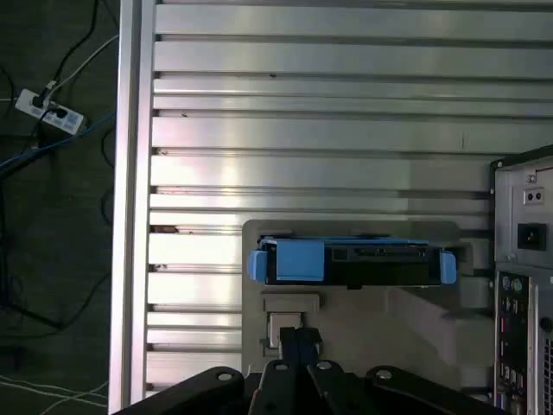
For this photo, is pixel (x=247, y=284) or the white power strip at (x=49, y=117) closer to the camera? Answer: pixel (x=247, y=284)
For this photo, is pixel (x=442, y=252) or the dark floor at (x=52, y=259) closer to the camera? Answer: pixel (x=442, y=252)
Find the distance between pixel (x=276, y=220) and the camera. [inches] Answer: ~13.5 in
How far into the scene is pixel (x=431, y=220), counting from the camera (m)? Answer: ~0.349 m
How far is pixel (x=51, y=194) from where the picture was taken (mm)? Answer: ~1178 mm
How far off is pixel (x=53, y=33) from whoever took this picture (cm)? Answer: ~121.0 cm
